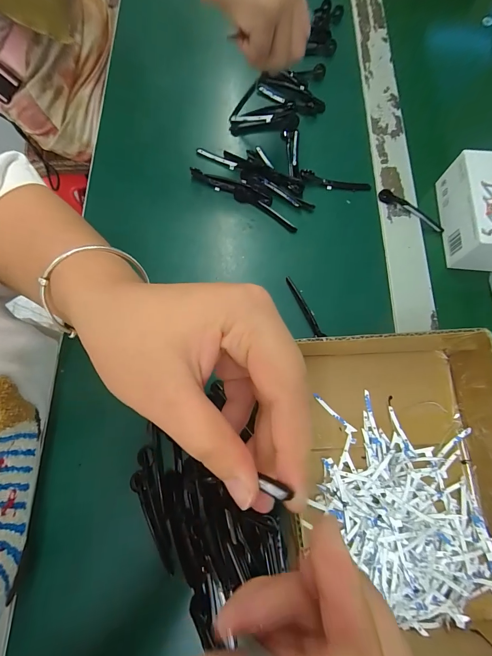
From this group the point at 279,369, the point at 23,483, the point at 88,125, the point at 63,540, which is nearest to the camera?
the point at 279,369

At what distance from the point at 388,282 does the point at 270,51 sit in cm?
23.0

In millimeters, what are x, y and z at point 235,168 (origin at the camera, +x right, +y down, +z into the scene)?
(-11, -168, 326)

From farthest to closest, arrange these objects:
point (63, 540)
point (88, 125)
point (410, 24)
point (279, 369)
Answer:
1. point (88, 125)
2. point (410, 24)
3. point (63, 540)
4. point (279, 369)

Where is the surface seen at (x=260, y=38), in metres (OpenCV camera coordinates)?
(0.011, -0.227, 0.243)

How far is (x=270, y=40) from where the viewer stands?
24.6 centimetres

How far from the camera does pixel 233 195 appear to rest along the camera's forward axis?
1.052 feet

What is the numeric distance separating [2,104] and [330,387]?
0.760 meters

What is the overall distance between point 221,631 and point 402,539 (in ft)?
0.512

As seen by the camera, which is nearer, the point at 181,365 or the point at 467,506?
the point at 181,365

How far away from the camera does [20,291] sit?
24.0cm

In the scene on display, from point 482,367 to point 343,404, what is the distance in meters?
0.105

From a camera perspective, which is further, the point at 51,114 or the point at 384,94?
the point at 51,114

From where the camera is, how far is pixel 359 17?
0.391 m

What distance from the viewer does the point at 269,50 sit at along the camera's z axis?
256mm

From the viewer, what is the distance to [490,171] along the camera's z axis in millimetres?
285

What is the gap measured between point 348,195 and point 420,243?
8.7cm

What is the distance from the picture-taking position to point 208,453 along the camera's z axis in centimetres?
12.0

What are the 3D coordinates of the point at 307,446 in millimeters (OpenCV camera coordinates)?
(22, 42, 111)

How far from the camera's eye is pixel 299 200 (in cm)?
31.0

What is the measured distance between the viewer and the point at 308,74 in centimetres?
36.2

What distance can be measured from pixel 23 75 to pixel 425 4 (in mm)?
649

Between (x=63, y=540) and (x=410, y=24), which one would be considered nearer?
(x=63, y=540)
